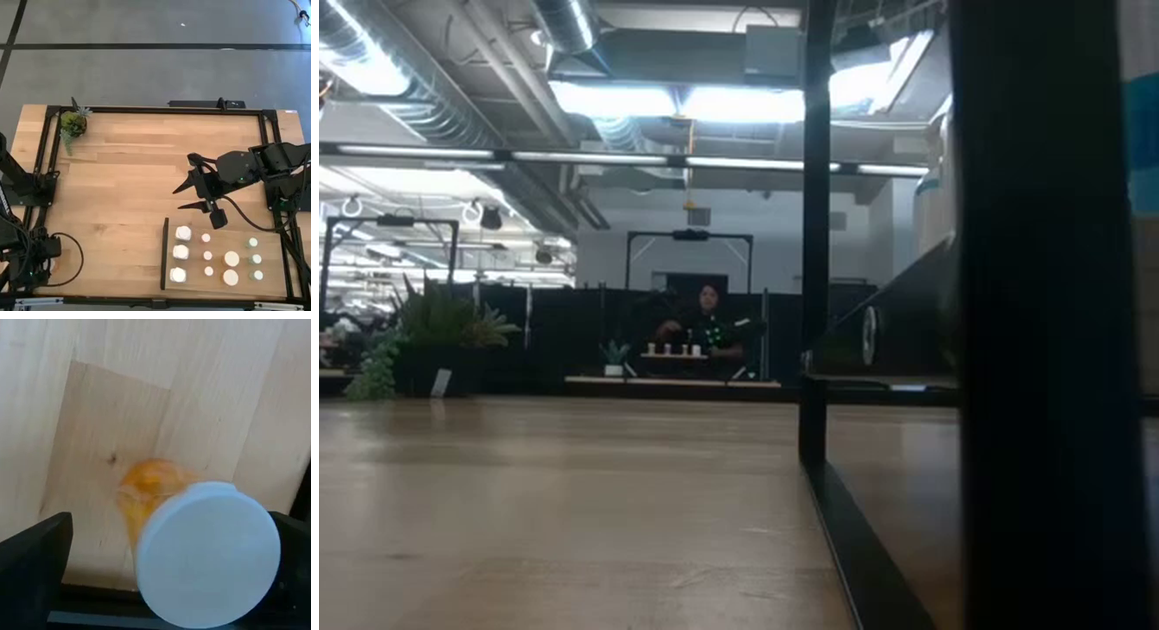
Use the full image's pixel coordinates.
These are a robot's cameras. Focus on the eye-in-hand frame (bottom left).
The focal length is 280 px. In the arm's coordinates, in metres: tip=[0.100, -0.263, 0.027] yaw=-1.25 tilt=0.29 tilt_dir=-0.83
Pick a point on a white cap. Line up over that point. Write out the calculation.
White cap: pixel (207, 552)
Where the gripper would land: (165, 525)
Offset right in the image ≈ 0.003 m
Offset up in the image ≈ 0.002 m
Image right, in the arm's axes = (cos(yaw), sin(yaw)) = (cos(-1.25), sin(-1.25)) = (0.315, -0.949)
Image up, in the arm's axes = (-sin(yaw), cos(yaw)) = (0.949, 0.315)
Move = offset right * image right + offset up * image up = 0.003 * (0.315, -0.949) + 0.002 * (0.949, 0.315) = (0.003, -0.002) m
Target = tip + move = (0.100, -0.263) + (0.003, -0.002) = (0.103, -0.265) m
Length of the move = sqrt(0.003^2 + (-0.002)^2) = 0.004 m
Lined up already (within 0.02 m)? 0.004 < 0.02, so yes
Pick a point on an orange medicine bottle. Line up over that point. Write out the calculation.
Orange medicine bottle: pixel (150, 492)
Where the gripper would land: (165, 525)
Offset right in the image ≈ -0.002 m
Offset up in the image ≈ 0.009 m
Image right, in the arm's axes = (cos(yaw), sin(yaw)) = (cos(-1.25), sin(-1.25)) = (0.315, -0.949)
Image up, in the arm's axes = (-sin(yaw), cos(yaw)) = (0.949, 0.315)
Move = offset right * image right + offset up * image up = -0.002 * (0.315, -0.949) + 0.009 * (0.949, 0.315) = (0.008, 0.005) m
Target = tip + move = (0.100, -0.263) + (0.008, 0.005) = (0.108, -0.258) m
Length of the move = sqrt(0.008^2 + 0.005^2) = 0.009 m
Lined up already (within 0.02 m)? 0.009 < 0.02, so yes
